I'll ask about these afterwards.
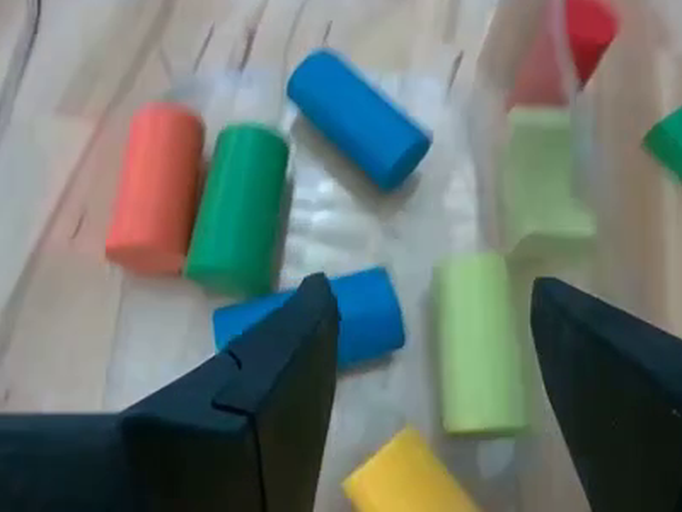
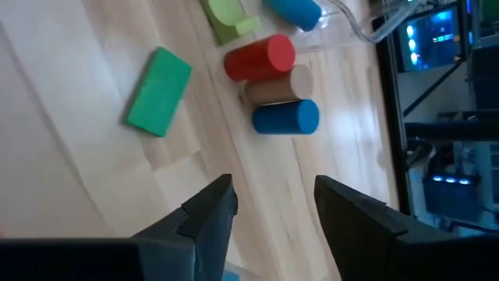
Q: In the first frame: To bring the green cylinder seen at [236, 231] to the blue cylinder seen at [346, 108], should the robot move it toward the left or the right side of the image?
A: right
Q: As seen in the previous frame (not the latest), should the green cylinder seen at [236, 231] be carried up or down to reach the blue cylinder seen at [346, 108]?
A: up
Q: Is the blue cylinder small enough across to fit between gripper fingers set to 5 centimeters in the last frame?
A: Yes.
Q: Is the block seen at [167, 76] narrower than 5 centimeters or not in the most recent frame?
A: Yes.
